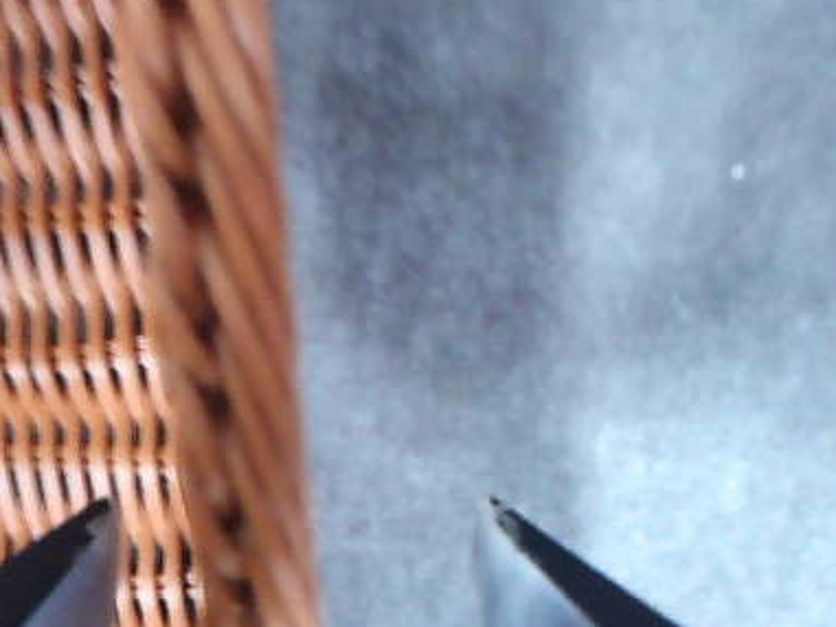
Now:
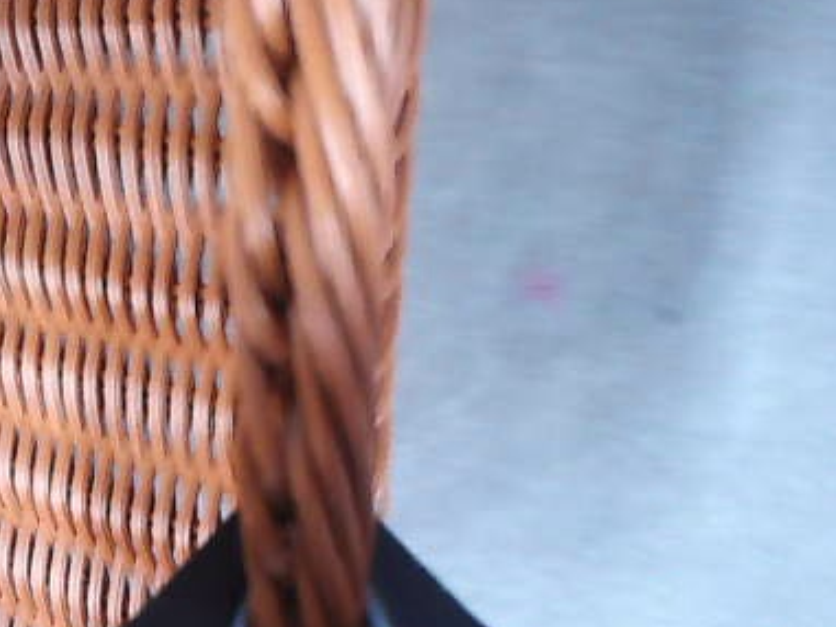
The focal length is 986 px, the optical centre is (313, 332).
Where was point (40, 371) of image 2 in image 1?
out of view
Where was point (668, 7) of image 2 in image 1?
[591, 332]
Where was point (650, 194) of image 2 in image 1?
out of view
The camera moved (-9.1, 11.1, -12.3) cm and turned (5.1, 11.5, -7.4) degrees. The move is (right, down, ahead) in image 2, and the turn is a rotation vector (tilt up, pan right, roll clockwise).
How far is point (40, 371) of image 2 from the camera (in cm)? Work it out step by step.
In image 1: out of view, so can't triangulate
Estimated depth ≈ 19.5 cm
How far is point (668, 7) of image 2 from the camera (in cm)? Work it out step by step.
In image 1: (591, 332)
Lens distortion: small
Corrected for the turn = (591, 332) rotated by (-5.1, -11.5, 7.4) degrees = (380, 441)
Shift in y = 441 - 7 = 434 px
Pixels from centre = 441 - 332 = 109 px
Depth = (focal length * move down - pixels from centre * move ahead) / shift = (986 * 11.1 - 109 * (-12.3)) / 434 = (10944.6 - (-1340.7)) / 434 = 12285.3 / 434 = 28.3 cm
